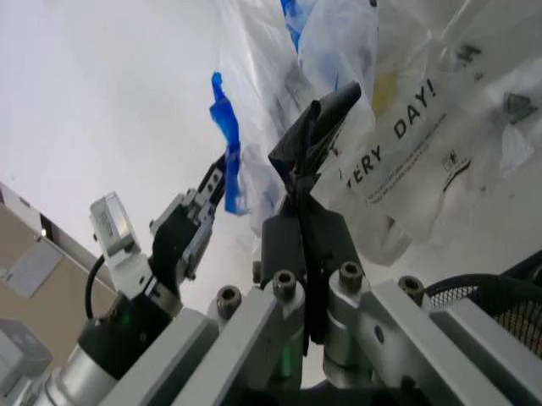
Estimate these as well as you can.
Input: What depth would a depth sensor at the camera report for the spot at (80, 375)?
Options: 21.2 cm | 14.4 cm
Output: 21.2 cm
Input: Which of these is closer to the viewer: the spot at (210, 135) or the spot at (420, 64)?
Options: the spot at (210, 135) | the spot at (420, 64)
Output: the spot at (420, 64)
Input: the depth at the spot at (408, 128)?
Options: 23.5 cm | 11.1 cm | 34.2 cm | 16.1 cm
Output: 34.2 cm
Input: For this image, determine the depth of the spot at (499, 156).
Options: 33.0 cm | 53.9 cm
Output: 33.0 cm
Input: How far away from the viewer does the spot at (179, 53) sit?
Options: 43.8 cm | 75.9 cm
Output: 43.8 cm
